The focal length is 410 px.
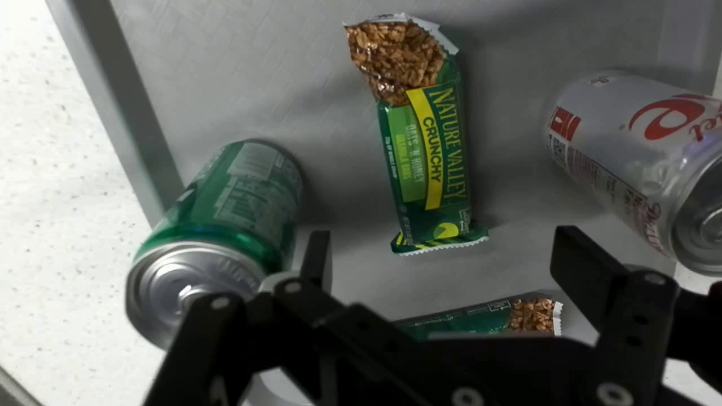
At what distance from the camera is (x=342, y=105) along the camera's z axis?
8.71 inches

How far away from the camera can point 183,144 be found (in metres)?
0.228

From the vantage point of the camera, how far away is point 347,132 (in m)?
0.228

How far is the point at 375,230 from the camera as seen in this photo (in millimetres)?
257

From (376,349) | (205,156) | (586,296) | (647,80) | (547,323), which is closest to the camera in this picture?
(376,349)

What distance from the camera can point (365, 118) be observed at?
0.225 m

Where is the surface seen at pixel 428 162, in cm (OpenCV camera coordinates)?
(3.3, -1.8, 21.4)

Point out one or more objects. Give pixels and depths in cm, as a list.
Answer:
- green snack bar (429,152): 21.1 cm

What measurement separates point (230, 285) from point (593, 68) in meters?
0.206

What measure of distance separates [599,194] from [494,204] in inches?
3.04

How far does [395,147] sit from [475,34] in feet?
0.227

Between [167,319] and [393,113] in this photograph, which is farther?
[393,113]

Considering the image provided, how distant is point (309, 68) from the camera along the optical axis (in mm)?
212

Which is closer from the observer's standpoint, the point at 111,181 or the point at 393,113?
the point at 393,113

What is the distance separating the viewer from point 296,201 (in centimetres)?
20.4

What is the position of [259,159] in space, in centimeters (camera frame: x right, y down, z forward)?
(-5.2, -1.9, 20.2)

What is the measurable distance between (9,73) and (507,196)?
278mm

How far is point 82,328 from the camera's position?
29.0cm
